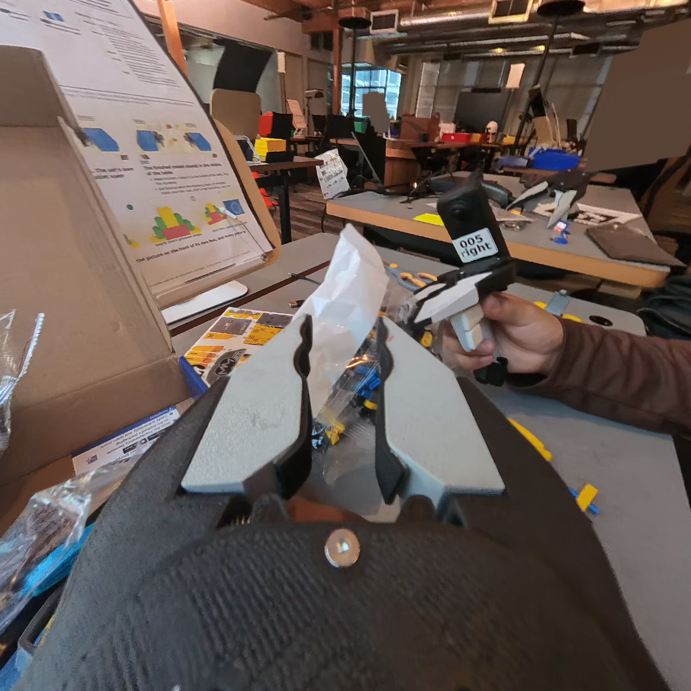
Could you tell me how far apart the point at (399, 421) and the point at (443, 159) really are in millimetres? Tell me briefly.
Straight line: 5279 mm.
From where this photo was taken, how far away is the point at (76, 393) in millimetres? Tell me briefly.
The point at (76, 393) sits about 255 mm away.
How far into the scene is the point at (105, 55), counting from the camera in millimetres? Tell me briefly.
Somewhere near 365 mm.
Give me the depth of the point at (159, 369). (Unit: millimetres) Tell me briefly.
I'd estimate 293 mm.
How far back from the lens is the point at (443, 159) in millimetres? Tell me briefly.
Maybe 4321 mm.
